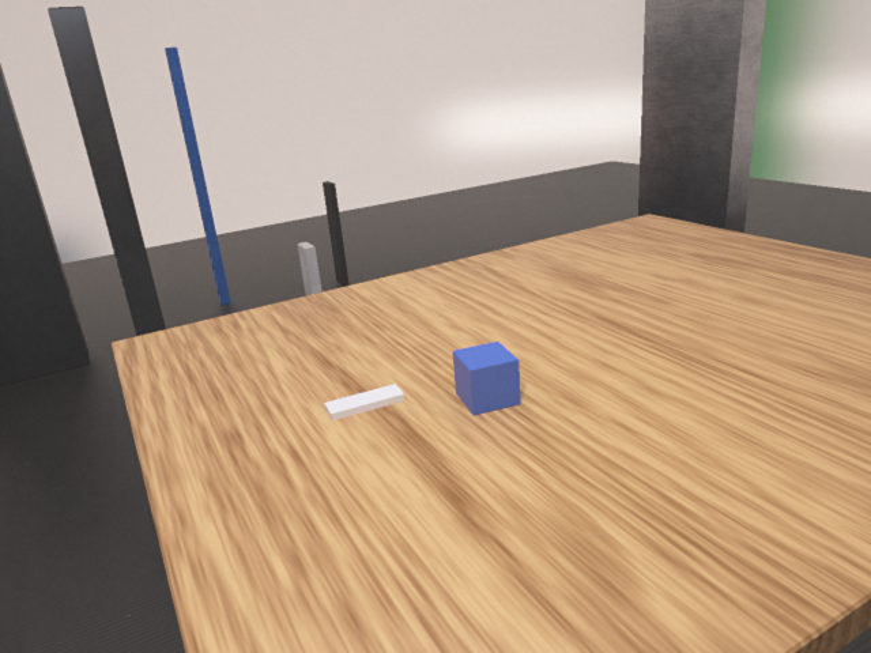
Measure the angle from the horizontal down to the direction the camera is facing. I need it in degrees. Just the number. 22
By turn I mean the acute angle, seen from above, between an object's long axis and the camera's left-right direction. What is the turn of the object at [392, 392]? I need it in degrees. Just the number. 24
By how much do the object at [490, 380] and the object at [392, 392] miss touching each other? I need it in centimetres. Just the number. 5.1
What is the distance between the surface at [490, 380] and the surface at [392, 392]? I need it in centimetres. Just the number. 10.6
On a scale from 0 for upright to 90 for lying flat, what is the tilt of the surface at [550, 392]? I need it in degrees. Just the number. 90
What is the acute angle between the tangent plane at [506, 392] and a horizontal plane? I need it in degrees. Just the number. 90
